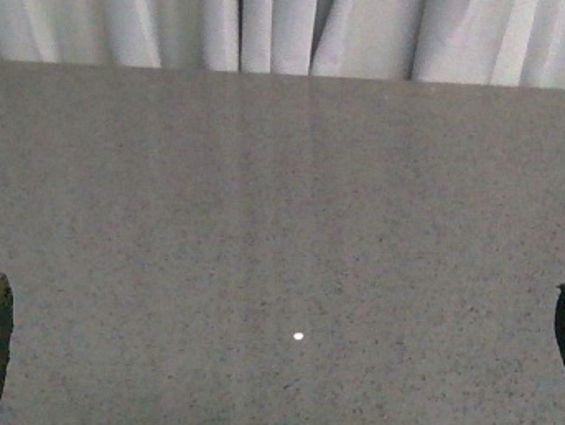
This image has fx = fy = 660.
| sensor-to-surface at (353, 236) distance | 0.477 meters |
| sensor-to-surface at (521, 168) distance | 0.549 meters |
| sensor-to-surface at (513, 107) distance | 0.633 meters |
| sensor-to-surface at (96, 139) distance | 0.578 meters |
